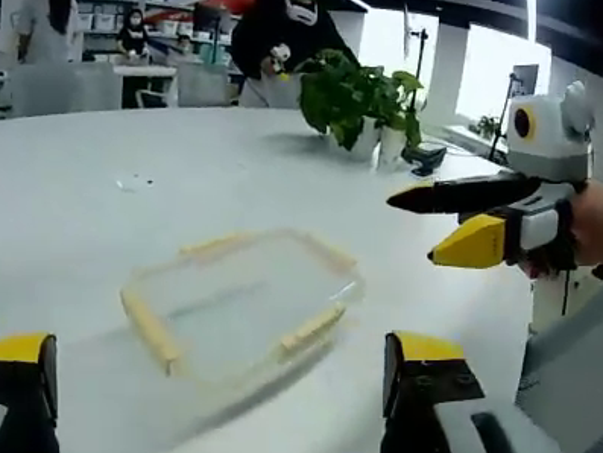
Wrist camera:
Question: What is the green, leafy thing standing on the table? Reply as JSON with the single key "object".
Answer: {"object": "potted plant"}

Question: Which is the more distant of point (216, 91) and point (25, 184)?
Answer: Point (216, 91).

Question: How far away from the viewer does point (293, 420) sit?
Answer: Roughly 210 mm from the viewpoint.

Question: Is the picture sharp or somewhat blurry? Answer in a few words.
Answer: Somewhat blurry

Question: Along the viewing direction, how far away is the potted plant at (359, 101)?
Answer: That's 769 mm.

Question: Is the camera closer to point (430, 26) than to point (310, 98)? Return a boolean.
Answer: false

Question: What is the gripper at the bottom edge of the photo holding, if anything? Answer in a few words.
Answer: Nothing, it's empty

